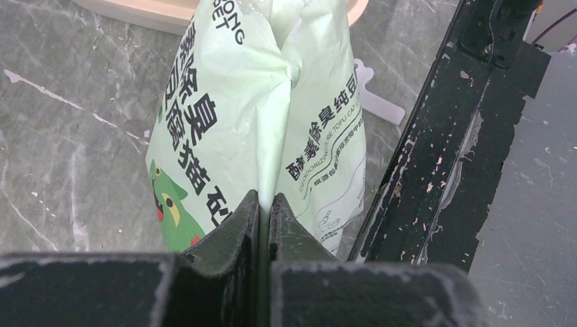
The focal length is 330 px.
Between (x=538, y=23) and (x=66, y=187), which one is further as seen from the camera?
(x=538, y=23)

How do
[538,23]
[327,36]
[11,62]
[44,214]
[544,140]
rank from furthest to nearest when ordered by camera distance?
[538,23] → [544,140] → [11,62] → [44,214] → [327,36]

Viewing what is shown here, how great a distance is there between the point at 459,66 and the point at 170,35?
349 millimetres

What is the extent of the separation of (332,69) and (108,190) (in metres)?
0.28

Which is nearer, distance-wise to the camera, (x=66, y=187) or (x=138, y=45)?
(x=66, y=187)

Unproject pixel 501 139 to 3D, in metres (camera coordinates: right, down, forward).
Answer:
(0.248, -0.028, 0.389)

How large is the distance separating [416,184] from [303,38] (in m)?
0.27

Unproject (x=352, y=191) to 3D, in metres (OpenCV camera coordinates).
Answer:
(0.045, 0.019, 0.233)

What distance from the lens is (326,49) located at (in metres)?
0.17

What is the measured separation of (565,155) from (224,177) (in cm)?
42.2

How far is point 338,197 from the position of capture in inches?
8.77

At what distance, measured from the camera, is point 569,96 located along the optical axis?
16.03 inches

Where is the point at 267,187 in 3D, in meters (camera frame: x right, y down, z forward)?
(-0.009, 0.010, 0.137)

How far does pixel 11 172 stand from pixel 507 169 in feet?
1.79

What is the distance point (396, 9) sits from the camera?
414mm

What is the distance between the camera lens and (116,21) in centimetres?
38.2

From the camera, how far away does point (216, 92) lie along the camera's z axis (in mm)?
168

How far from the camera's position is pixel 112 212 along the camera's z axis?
1.127ft

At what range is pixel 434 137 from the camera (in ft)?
1.27

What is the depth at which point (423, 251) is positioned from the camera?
1.178 feet

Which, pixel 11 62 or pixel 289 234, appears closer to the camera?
pixel 289 234

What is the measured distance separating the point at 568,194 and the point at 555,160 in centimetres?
4.2

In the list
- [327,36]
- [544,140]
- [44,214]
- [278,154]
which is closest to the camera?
[278,154]
